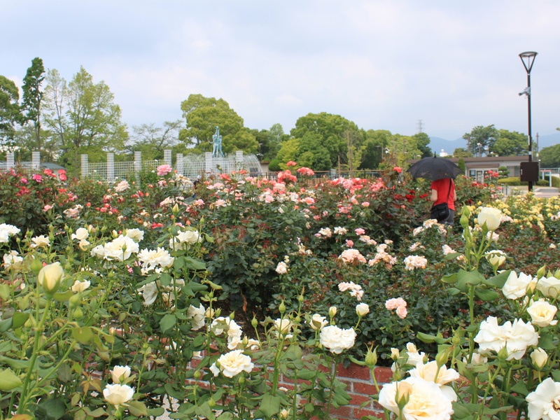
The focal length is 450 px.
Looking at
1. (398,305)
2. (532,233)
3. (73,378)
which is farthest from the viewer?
(532,233)

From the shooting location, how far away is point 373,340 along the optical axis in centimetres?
246

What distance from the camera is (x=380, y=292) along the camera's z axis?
2.73m

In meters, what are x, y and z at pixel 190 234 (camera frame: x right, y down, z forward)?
(-0.30, 0.08, 1.47)

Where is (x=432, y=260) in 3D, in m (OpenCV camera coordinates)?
(1.19, 0.39, 3.48)

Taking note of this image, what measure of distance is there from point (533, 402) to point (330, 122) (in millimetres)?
56973

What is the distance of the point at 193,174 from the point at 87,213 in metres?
24.6

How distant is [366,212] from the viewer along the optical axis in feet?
15.3

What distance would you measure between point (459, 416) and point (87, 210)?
495 centimetres

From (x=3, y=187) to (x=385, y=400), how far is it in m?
5.22

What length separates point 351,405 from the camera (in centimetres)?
233

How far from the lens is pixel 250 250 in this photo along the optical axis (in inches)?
129

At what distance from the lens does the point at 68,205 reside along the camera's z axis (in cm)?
524

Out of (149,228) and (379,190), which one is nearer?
(149,228)

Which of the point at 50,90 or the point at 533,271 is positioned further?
the point at 50,90

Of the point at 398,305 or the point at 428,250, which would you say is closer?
the point at 398,305

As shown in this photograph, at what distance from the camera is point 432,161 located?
5.95 metres

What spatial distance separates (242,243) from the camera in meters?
3.25

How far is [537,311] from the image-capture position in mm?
1037

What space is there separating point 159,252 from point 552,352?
1156 mm

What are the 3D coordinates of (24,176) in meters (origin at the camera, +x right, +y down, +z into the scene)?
(-3.00, -0.39, 5.24)

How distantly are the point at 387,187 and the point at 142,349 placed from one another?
4.50 metres

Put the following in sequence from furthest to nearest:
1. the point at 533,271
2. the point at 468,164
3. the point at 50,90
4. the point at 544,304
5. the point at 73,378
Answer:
the point at 468,164
the point at 50,90
the point at 533,271
the point at 73,378
the point at 544,304
